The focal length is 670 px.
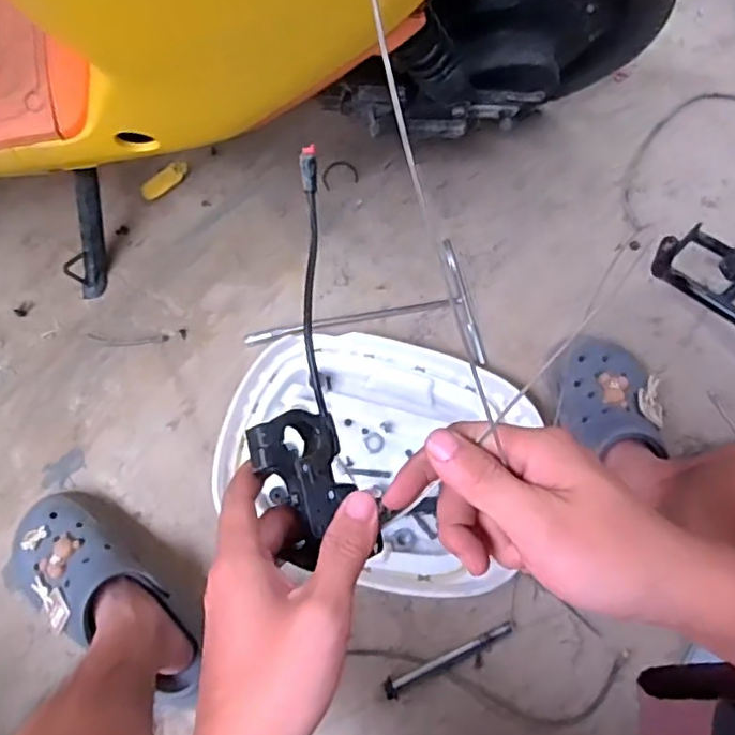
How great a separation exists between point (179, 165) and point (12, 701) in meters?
0.664

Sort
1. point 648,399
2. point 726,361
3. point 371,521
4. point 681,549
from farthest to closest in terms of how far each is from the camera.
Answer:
point 726,361, point 648,399, point 371,521, point 681,549

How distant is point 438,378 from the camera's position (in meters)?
0.791

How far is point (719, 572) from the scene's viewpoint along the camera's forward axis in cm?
26.2

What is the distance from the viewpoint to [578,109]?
0.949 meters

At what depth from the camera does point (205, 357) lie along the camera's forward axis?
32.83 inches

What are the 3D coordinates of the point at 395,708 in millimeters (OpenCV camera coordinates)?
(30, 349, 700)

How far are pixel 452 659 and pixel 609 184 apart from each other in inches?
24.96

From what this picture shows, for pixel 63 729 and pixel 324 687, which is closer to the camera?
pixel 324 687

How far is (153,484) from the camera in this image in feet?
2.587

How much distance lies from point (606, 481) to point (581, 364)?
19.92 inches

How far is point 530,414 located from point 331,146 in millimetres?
468

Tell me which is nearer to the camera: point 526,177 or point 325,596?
point 325,596

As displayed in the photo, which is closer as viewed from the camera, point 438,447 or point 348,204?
point 438,447

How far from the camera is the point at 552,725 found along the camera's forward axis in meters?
0.686

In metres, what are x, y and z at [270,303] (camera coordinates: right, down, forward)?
(-0.123, -0.082, 0.853)

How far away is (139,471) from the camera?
792 millimetres

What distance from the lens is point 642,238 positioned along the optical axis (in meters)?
0.867

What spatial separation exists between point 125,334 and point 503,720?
0.616 meters

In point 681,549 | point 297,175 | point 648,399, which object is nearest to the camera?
point 681,549

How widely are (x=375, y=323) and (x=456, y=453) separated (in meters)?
0.563

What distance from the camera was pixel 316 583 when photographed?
296mm

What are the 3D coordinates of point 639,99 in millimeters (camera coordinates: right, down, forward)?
(391, -387, 944)
